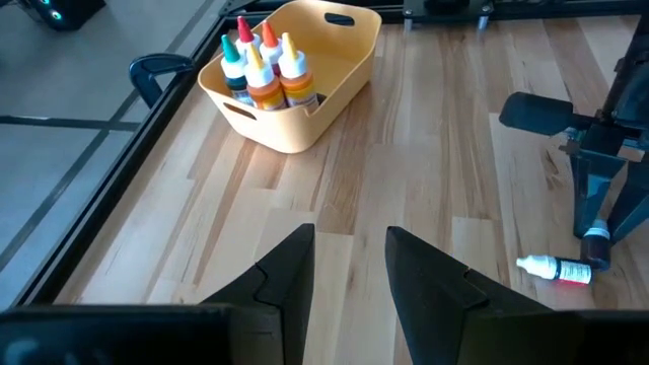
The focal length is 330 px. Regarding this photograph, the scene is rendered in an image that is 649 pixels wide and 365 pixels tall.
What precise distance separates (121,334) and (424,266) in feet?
0.198

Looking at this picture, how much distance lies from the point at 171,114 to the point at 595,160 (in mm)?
476

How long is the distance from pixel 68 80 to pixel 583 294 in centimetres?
297.7

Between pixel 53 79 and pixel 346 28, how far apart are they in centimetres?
278.8

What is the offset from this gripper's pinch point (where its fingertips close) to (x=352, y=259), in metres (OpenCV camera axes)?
(0.013, 0.048, 0.187)

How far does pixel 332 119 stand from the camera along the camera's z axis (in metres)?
0.388

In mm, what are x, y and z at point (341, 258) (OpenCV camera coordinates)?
(13, 66, 299)

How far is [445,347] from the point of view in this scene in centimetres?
6.5

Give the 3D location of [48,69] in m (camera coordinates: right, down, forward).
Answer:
(-2.078, -0.863, 2.424)

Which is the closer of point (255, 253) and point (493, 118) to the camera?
point (255, 253)

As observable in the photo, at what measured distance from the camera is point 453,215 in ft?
1.011

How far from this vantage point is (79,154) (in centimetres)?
177.7

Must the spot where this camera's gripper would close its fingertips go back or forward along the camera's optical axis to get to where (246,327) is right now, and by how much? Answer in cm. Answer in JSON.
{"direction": "back", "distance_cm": 6.8}

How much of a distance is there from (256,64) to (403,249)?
29.0 centimetres

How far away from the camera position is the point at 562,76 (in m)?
0.399

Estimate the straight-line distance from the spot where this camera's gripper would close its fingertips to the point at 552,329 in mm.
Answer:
73

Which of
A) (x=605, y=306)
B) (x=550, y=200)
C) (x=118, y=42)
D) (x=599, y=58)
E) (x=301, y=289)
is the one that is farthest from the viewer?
(x=118, y=42)

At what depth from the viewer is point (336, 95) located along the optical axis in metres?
0.369

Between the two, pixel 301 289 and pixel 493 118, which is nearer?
pixel 301 289

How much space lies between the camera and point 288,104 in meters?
0.362

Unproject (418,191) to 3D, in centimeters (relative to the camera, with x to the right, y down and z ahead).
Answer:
(9.2, 0.6, 32.9)

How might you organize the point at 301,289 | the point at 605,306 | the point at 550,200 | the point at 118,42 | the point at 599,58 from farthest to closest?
the point at 118,42 → the point at 599,58 → the point at 550,200 → the point at 605,306 → the point at 301,289

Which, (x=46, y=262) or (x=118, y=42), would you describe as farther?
(x=118, y=42)

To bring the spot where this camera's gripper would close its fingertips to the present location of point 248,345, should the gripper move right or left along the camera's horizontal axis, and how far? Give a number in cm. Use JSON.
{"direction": "left", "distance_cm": 2.0}

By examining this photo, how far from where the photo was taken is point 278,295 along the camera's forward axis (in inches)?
2.44

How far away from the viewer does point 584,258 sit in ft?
0.833

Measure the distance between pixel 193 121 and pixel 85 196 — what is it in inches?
59.27
